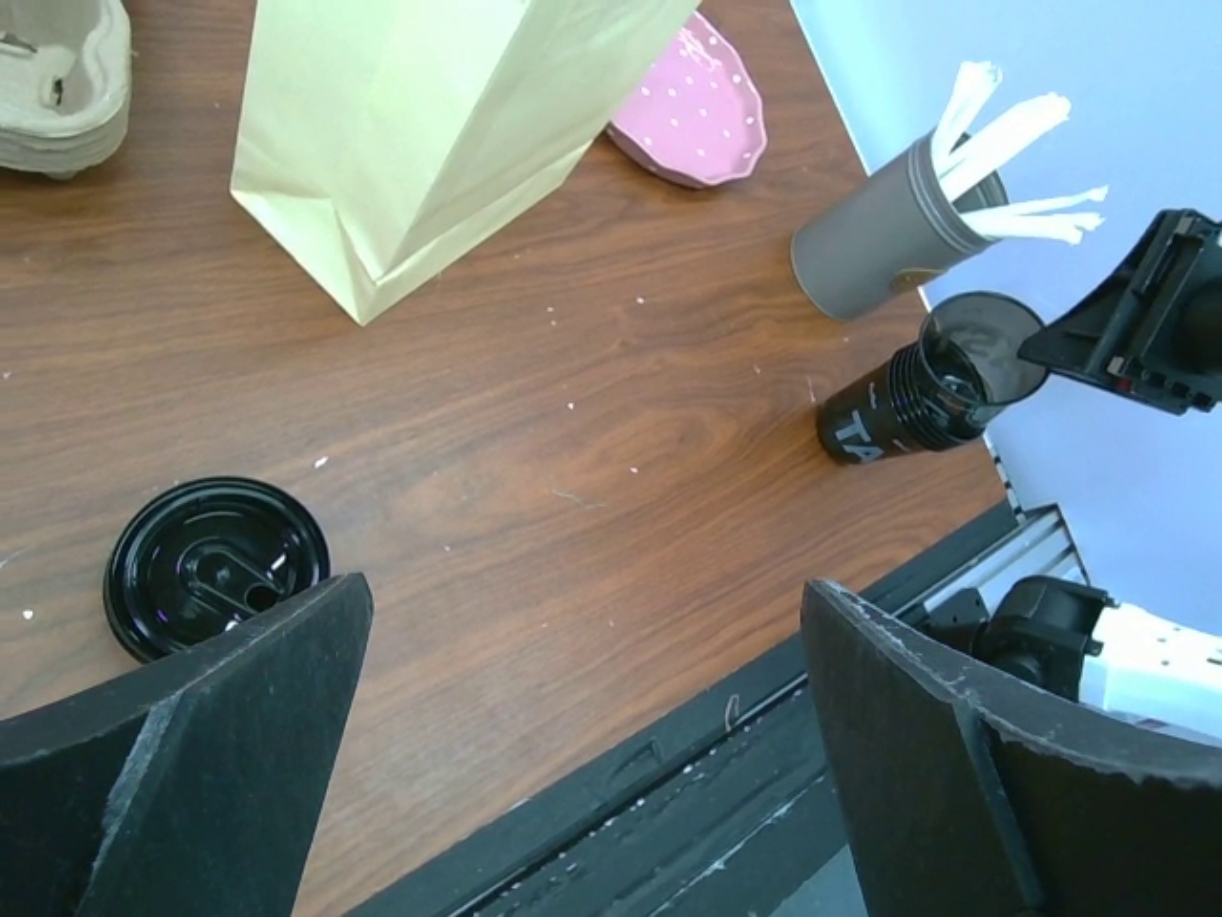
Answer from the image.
Prompt: In the real world, how wide is the cup at (930, 400), in inches? Roughly is fine. Spell it out.
Response: Three inches.

Prompt: I need the length of the cup at (930, 400). Measure in inches. Roughly is fine. Spell it out.
Response: Seven inches.

Prompt: Find the distance between the cup at (930, 400) and the camera. Measure in inches. Roughly is fine. Spell it out.
Response: Twenty-one inches.

Prompt: What's the distance from my viewpoint to the black plastic lid at (218, 549), in inches? Roughly is fine. Spell it out.
Response: Fourteen inches.

